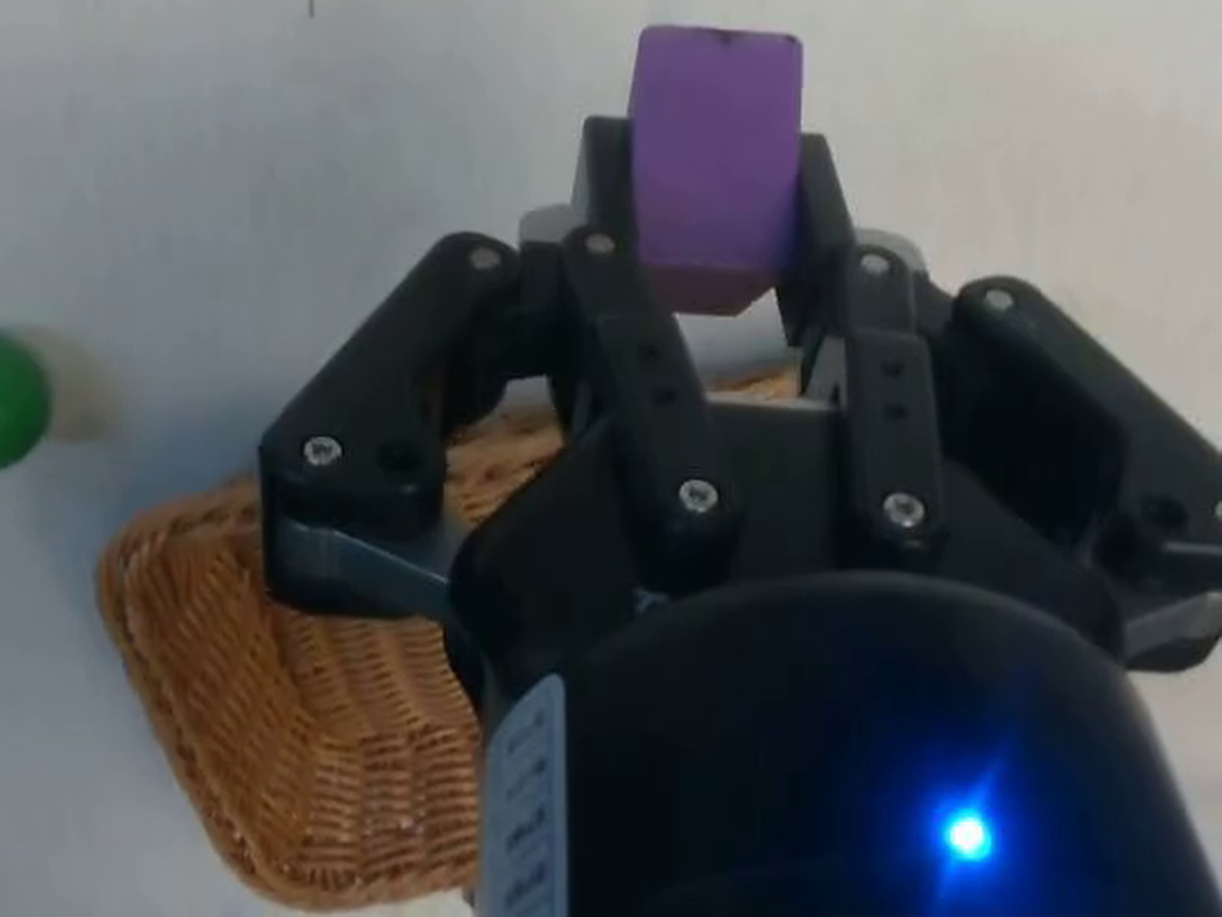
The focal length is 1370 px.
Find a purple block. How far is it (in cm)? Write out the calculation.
Location: (716, 91)
Edge pixels: (707, 312), (718, 31)
Span in pixels = √((718 − 707)² + (312 − 31)²) = 281 px
True span ≈ 4.3 cm
Distance from the camera = focal length × true span / span in pixels = 1370 × 4.3 / 281 = 21.0 cm
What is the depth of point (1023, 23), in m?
0.388
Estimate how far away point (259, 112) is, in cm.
39.5
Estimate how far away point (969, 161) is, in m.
0.412
